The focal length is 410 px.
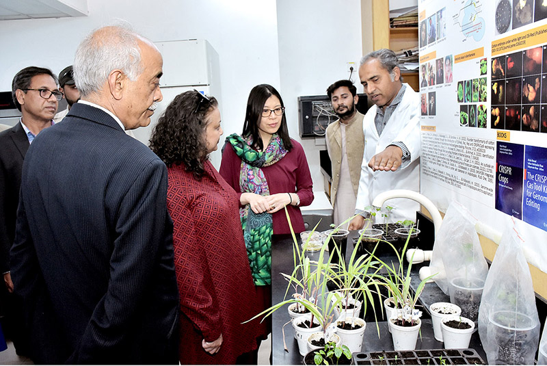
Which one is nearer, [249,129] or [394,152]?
[394,152]

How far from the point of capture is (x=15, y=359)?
2.59 m

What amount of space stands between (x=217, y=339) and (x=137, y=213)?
77 cm

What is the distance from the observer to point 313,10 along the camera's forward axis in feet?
13.7

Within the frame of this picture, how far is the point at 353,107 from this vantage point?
3.48 meters

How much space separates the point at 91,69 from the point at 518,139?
111 centimetres

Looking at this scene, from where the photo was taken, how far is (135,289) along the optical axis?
97 cm

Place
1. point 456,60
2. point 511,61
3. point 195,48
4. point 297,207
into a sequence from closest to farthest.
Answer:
point 511,61
point 456,60
point 297,207
point 195,48

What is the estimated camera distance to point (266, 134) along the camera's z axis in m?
2.27

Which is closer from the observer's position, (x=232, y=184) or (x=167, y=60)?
(x=232, y=184)

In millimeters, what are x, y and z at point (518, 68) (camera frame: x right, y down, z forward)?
(629, -295, 1061)

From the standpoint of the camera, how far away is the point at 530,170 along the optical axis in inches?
40.9

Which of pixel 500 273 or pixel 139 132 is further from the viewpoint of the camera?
pixel 139 132

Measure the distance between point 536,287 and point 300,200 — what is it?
125 cm

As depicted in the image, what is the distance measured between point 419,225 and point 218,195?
33.0 inches

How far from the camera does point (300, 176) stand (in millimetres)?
2303

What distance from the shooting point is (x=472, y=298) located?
1010 millimetres

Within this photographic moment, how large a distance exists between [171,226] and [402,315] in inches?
24.1

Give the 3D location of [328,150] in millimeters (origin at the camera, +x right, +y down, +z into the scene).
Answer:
(484, -289, 3639)

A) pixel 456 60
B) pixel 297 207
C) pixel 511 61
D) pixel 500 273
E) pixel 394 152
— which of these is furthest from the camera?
pixel 297 207

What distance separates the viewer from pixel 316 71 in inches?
167

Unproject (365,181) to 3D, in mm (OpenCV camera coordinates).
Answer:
(541, -8, 2432)

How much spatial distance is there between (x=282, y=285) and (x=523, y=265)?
27.8 inches
